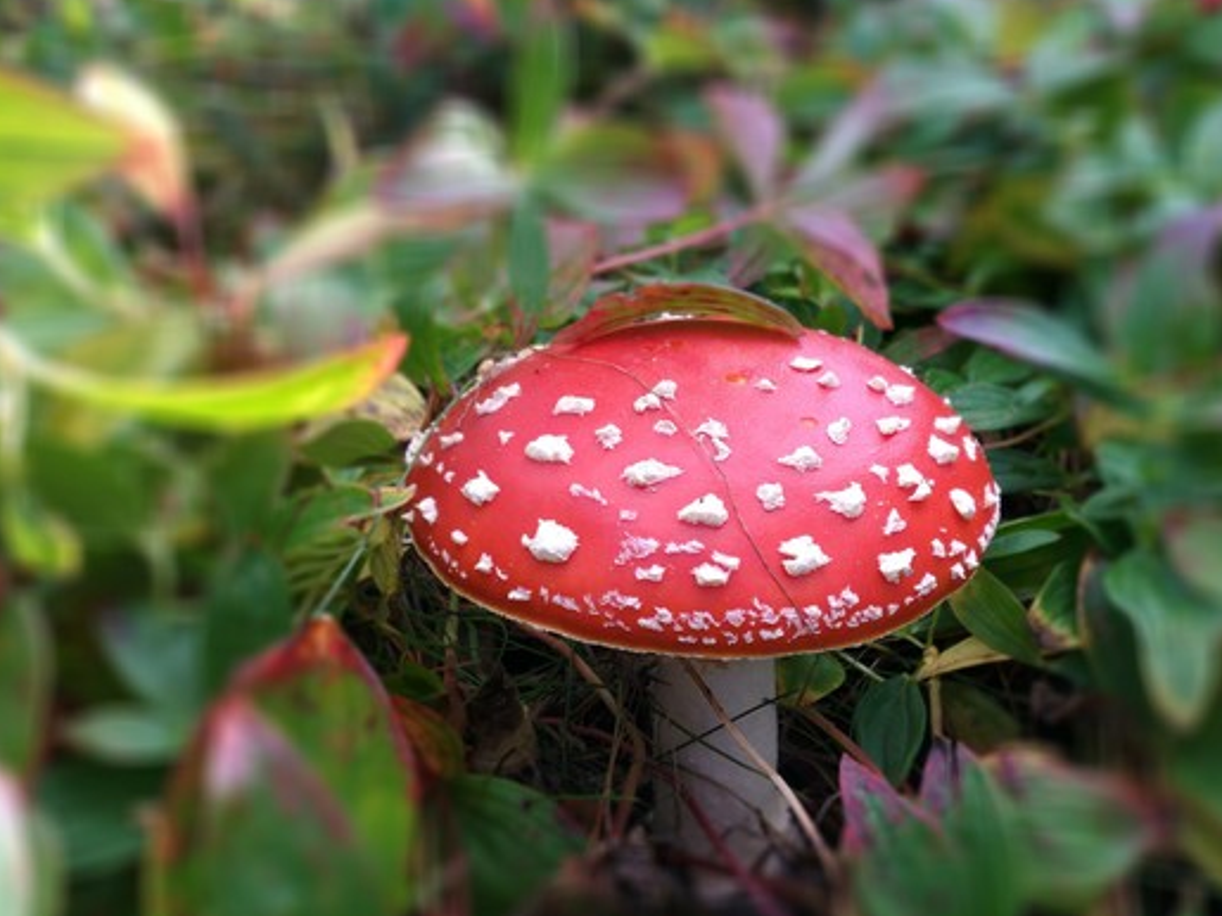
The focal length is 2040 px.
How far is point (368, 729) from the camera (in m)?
0.311
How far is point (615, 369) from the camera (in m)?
0.452
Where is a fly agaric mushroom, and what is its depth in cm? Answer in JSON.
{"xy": [703, 513], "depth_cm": 43.0}
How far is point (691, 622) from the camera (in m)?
0.427
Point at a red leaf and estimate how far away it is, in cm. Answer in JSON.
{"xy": [843, 257], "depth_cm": 43.6}
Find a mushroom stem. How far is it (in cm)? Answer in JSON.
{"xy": [717, 755], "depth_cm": 50.1}
